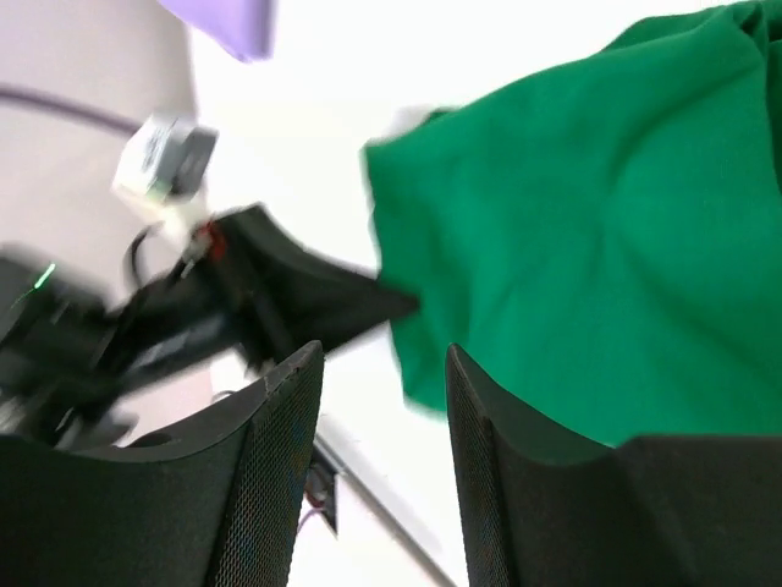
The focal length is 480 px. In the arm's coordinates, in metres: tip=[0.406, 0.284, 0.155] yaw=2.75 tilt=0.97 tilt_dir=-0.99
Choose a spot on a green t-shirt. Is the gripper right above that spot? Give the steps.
Green t-shirt: pixel (579, 223)
Spot straight below the gripper: (617, 258)
Gap right in the picture ≈ -0.022 m
Gap up in the picture ≈ 0.012 m
Picture right, in the arm's axes = (cos(yaw), sin(yaw)) = (cos(2.75), sin(2.75)) = (-0.924, 0.382)
Picture up, in the arm's axes = (-sin(yaw), cos(yaw)) = (-0.382, -0.924)
Move = gap right * picture right + gap up * picture up = -0.022 * (-0.924, 0.382) + 0.012 * (-0.382, -0.924) = (0.016, -0.019) m
Goal = tip + move = (0.406, 0.284) + (0.016, -0.019) = (0.422, 0.265) m
Length of the move = sqrt(0.016^2 + (-0.019)^2) = 0.025 m
Lined up (within 0.02 m)? 0.025 >= 0.02, so no
